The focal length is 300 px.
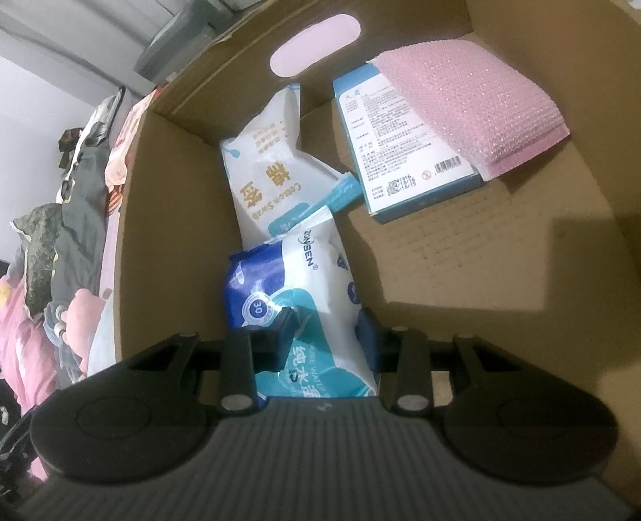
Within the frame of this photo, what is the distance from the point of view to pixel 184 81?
0.615ft

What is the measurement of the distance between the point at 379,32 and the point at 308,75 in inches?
2.70

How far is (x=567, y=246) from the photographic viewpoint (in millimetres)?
129

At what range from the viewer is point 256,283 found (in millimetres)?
150

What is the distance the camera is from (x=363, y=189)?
181 millimetres

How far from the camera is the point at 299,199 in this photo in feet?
0.657

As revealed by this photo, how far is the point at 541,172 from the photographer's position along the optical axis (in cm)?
14.5

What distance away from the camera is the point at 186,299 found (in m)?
0.173

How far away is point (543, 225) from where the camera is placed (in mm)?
139

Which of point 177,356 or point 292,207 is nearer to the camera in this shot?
point 177,356

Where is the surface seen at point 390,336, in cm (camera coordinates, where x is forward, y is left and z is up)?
(9.6, -2.2, -3.0)

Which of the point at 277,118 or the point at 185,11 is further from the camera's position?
the point at 185,11

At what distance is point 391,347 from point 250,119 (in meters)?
0.223

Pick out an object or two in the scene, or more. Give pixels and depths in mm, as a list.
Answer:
- blue-edged carton (400, 148): 174 mm
- wet-wipe pack (301, 296): 135 mm
- white bag (273, 168): 200 mm
- pink bubble sheet (477, 108): 129 mm

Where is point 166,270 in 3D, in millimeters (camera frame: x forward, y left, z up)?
(169, 99, -15)

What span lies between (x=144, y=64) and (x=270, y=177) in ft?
6.290

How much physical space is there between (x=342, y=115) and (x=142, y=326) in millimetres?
193

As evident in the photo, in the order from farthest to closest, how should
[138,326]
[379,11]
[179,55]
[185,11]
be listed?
1. [179,55]
2. [185,11]
3. [379,11]
4. [138,326]
